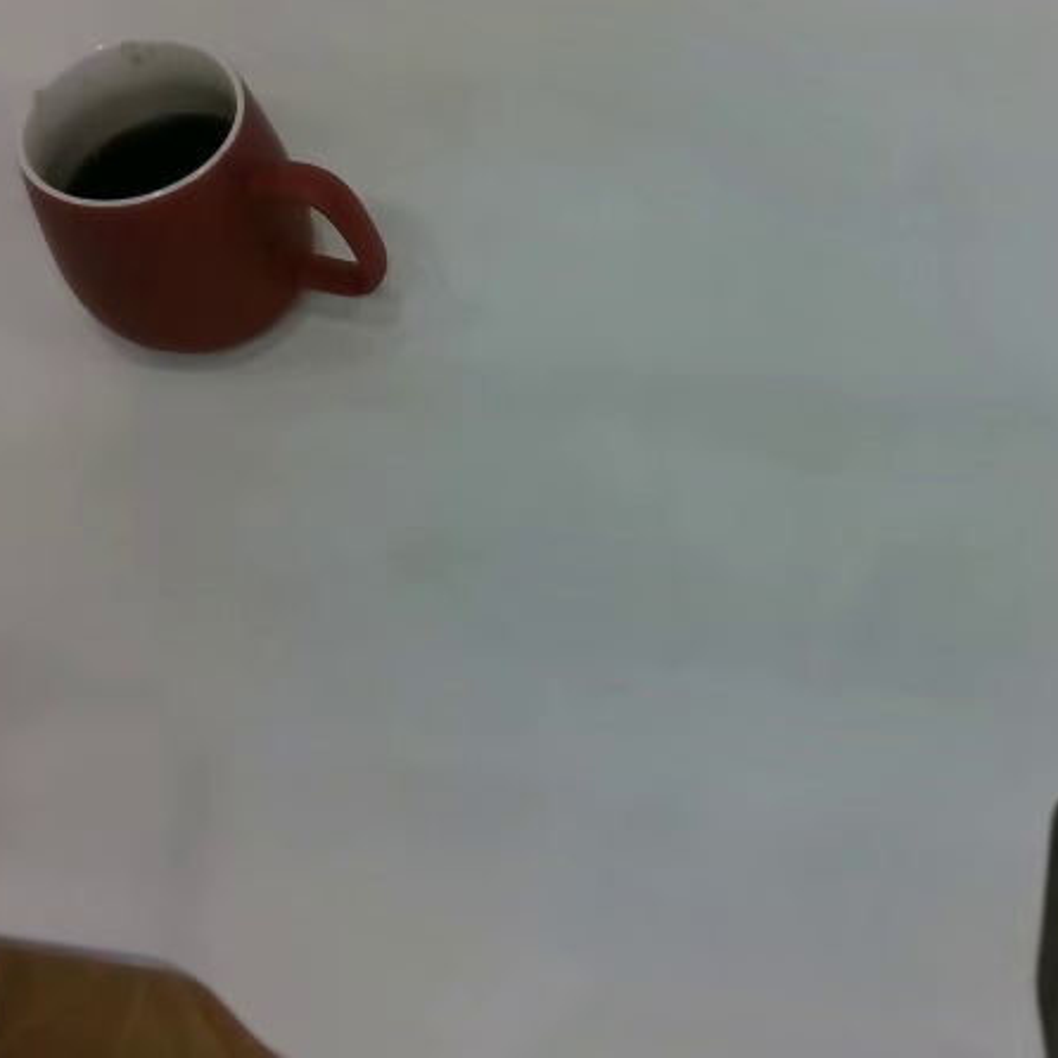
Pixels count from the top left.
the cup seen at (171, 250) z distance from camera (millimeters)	520
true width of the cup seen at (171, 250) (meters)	0.094
